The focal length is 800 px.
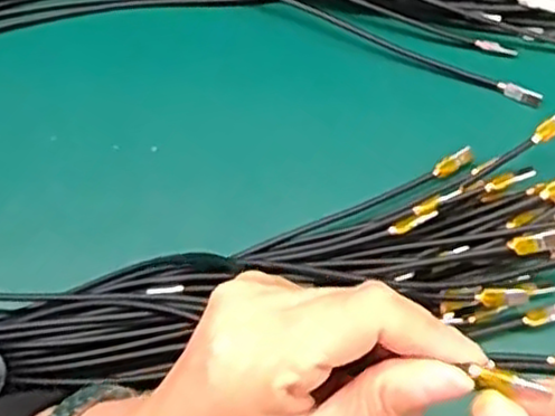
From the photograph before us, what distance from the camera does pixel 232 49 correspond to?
455 millimetres

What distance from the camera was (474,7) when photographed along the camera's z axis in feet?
1.431

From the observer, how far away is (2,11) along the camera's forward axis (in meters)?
0.481

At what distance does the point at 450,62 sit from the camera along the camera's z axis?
1.432ft

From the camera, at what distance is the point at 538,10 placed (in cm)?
42.2

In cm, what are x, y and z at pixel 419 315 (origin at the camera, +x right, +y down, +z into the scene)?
(4.2, 3.1, 22.8)

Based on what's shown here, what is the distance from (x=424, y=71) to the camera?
1.432 ft

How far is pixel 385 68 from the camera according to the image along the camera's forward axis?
1.456 feet

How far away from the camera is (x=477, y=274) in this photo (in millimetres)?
376

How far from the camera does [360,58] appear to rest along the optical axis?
44.7 cm

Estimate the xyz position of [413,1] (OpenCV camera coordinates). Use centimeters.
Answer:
(7.9, -11.9, 44.5)
